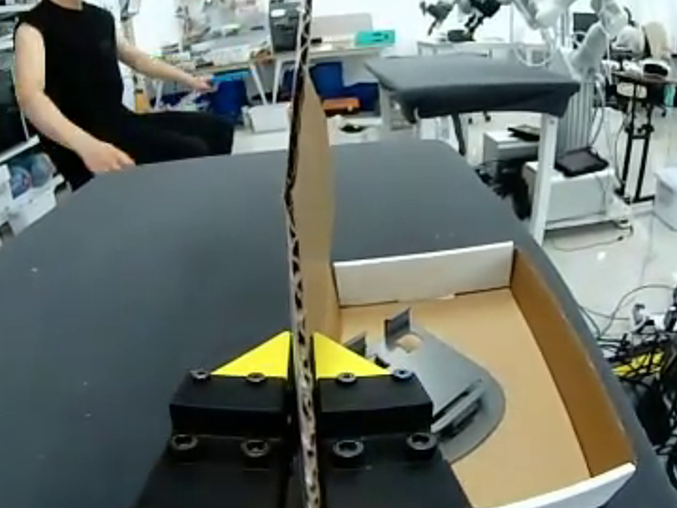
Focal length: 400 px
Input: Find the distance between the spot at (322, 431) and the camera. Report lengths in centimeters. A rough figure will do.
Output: About 8 centimeters.
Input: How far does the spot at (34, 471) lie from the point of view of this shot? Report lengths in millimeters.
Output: 165 millimeters.
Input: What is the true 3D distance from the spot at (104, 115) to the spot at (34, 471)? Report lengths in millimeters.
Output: Looks like 1119 millimeters.
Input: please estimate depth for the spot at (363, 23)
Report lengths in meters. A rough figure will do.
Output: It's 4.03 meters away.
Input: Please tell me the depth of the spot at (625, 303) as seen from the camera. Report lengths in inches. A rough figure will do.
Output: It's about 50 inches away.
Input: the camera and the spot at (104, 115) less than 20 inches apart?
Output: no
